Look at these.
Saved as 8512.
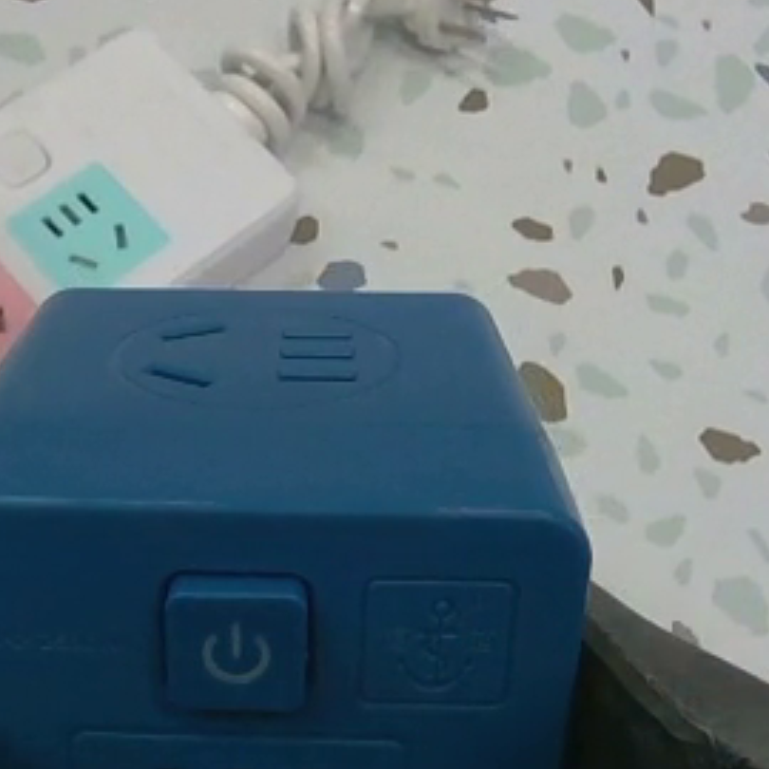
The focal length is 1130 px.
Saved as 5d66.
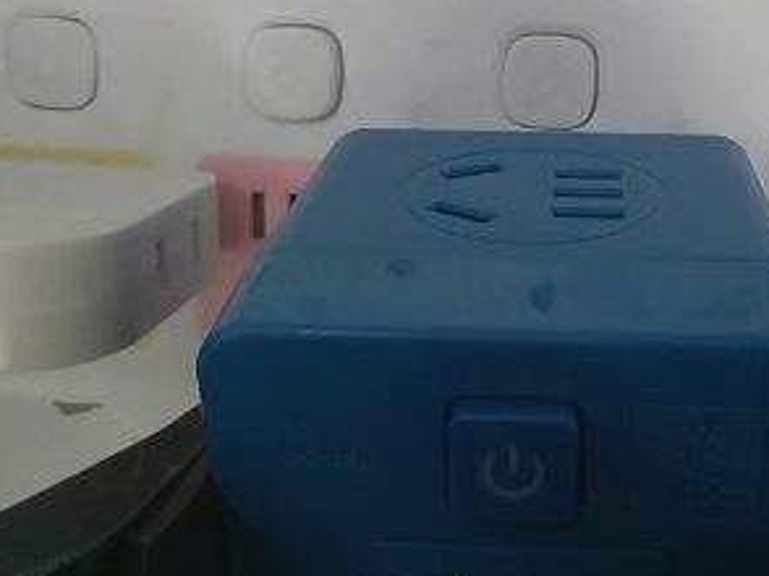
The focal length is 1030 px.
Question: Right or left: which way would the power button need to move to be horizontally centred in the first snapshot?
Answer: right

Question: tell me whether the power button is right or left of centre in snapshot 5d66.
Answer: right

